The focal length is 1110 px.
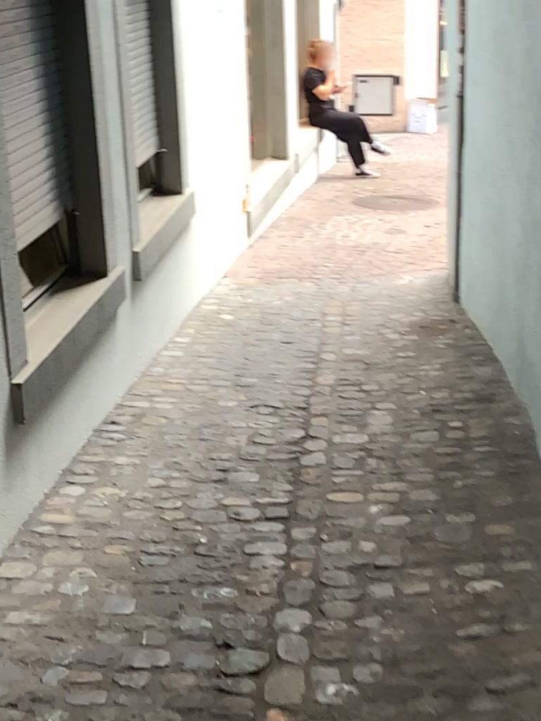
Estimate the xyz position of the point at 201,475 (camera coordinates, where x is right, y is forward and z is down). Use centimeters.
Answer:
(-23, 384, 39)

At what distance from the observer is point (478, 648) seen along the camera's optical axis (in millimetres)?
2783

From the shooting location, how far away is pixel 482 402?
444cm

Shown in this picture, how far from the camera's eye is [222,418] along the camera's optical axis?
4369mm

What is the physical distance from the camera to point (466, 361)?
4.96 m

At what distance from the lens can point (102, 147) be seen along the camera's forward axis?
424cm

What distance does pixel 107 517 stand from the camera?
11.6 feet

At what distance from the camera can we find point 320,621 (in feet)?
9.64

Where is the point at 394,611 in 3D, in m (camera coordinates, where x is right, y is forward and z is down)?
(0.33, 2.96, 0.65)

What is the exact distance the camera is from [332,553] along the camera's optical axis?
10.8 feet

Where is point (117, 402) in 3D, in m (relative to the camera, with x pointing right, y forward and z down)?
(-0.61, 4.50, 0.17)

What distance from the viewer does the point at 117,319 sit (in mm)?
4470
